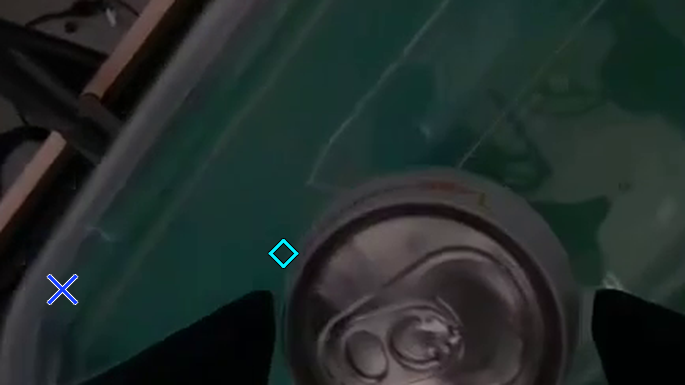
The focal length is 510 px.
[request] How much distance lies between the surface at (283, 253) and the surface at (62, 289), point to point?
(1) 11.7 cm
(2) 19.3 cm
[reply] (1) 11.7 cm
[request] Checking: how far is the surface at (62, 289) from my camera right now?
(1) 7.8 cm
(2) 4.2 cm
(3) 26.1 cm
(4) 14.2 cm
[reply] (3) 26.1 cm
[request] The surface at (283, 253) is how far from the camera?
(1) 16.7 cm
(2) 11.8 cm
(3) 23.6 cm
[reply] (3) 23.6 cm
